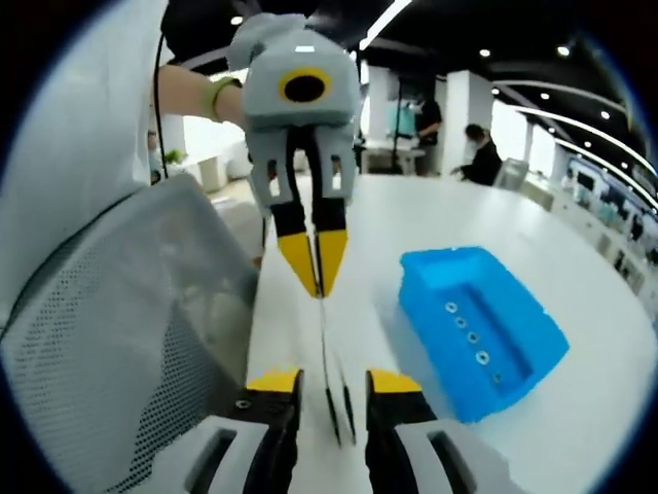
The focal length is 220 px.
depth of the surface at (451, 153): 117 inches
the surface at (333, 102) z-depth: 4 inches
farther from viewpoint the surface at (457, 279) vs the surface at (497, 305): the surface at (457, 279)
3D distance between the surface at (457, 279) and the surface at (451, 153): 150 inches
